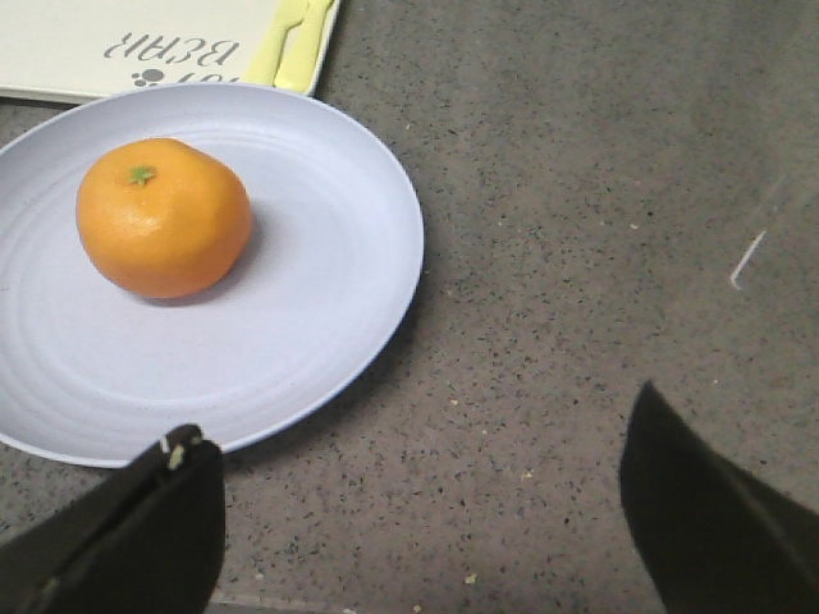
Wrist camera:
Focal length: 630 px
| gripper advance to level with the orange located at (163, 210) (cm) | 16.8 |
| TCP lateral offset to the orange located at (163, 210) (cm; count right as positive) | -10.8 |
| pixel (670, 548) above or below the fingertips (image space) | below |
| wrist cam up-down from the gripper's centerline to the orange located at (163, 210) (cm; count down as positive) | -0.8 |
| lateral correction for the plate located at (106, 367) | left |
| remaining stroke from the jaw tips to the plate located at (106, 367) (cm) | 15.7 |
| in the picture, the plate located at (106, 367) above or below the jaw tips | above |
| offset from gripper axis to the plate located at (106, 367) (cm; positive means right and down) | -13.9, 6.1 |
